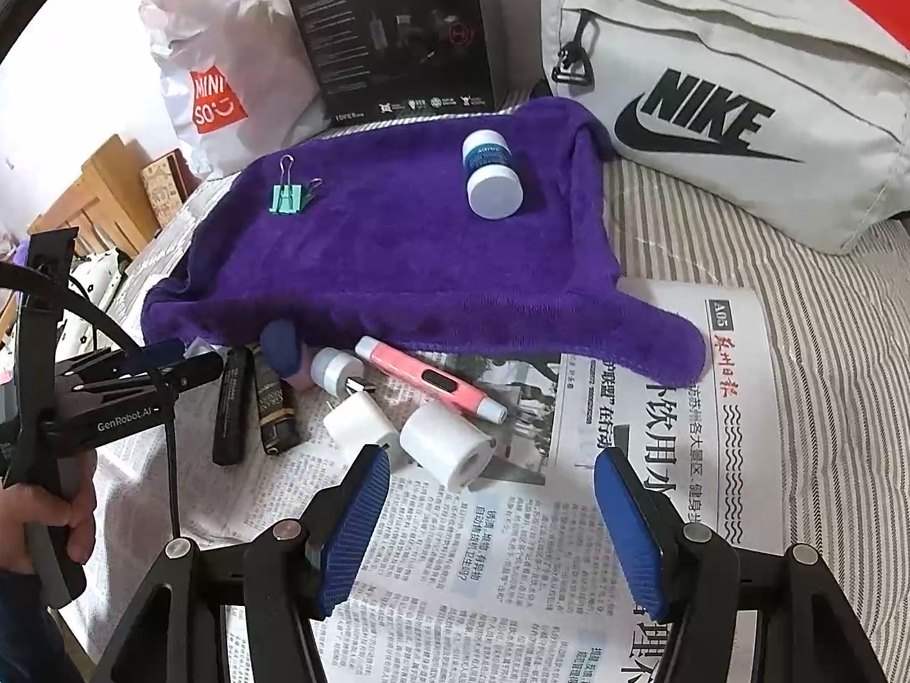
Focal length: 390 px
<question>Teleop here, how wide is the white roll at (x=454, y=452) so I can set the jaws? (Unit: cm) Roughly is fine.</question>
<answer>3</answer>
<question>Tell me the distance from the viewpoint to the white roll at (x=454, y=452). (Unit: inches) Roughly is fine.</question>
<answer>6</answer>
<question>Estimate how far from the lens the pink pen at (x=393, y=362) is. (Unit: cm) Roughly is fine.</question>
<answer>19</answer>
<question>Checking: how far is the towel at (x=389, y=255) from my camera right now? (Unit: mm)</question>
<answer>253</answer>
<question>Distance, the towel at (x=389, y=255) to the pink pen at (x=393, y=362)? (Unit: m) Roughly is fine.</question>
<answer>0.09</answer>
